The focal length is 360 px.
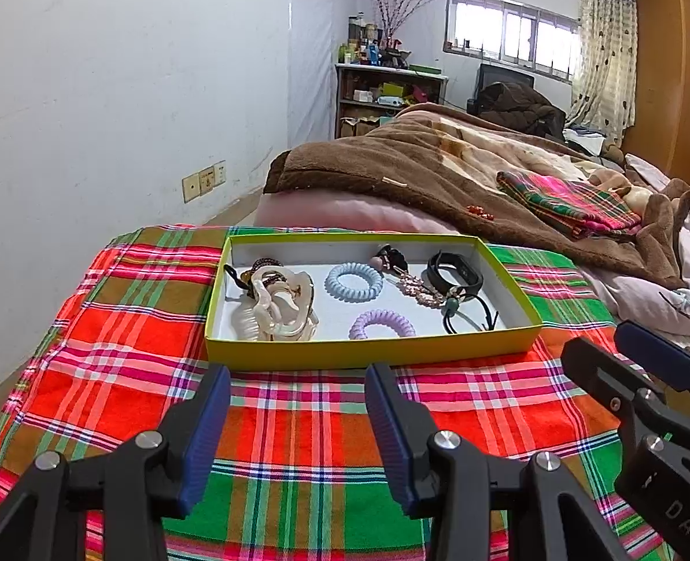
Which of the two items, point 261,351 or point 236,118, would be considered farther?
point 236,118

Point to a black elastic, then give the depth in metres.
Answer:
(468,318), 0.322 metres

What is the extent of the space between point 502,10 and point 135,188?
8.797ft

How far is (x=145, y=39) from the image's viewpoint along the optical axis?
2.411ft

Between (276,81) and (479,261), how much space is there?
1.488 m

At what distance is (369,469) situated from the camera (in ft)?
0.643

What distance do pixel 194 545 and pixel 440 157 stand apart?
0.801 meters

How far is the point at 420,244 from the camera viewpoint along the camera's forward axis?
15.17 inches

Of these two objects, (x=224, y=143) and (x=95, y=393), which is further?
(x=224, y=143)

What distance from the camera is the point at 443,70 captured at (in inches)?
86.88

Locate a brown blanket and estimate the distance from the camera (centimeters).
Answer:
(445,159), 76.0 centimeters

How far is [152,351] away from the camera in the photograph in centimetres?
24.5

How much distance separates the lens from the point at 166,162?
3.300 feet

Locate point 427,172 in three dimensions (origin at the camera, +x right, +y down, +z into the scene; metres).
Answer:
(0.161, -0.202, 0.644)

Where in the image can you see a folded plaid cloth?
(572,202)

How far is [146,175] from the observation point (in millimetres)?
937

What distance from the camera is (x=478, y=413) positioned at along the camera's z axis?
0.774 ft

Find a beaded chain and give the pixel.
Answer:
[416,283]

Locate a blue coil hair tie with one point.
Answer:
(354,280)

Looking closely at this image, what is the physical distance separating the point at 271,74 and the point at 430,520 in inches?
66.40

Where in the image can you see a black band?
(454, 272)

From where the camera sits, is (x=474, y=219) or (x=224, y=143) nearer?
(x=474, y=219)

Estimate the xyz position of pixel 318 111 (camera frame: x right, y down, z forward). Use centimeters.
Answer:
(-13.4, -102.7, 199.3)
